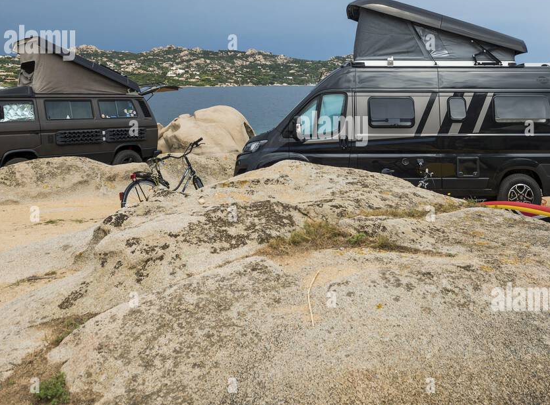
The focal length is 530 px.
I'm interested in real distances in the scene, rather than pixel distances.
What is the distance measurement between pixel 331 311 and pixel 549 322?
1.68 metres

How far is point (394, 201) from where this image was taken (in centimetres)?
610

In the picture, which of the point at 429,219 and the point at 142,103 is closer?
the point at 429,219

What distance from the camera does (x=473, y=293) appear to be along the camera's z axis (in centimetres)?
417

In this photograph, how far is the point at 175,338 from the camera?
12.8ft

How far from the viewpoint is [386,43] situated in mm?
9944

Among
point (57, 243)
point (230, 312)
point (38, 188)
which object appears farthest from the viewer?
point (38, 188)

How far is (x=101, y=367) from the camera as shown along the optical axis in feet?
12.4

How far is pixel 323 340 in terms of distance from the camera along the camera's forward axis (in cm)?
381

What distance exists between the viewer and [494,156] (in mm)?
9324

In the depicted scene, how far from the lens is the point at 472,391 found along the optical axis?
3.46m

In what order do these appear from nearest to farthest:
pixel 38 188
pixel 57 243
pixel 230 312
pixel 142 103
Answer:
pixel 230 312 < pixel 57 243 < pixel 38 188 < pixel 142 103

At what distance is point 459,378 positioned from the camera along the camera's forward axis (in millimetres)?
3525

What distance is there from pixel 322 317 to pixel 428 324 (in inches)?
30.9

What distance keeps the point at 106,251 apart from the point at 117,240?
134 mm

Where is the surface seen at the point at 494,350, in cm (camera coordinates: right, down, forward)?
(157, 106, 370)

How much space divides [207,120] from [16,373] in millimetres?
19857

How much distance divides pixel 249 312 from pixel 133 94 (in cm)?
1425

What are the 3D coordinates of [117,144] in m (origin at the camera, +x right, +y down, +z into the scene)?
(-4.78, -1.81, 16.56)

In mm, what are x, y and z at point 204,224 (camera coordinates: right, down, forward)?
(-674, 206, 5226)

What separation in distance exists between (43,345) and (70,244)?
3191 mm

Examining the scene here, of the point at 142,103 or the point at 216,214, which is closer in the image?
the point at 216,214

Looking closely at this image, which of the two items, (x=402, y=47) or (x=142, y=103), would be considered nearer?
(x=402, y=47)
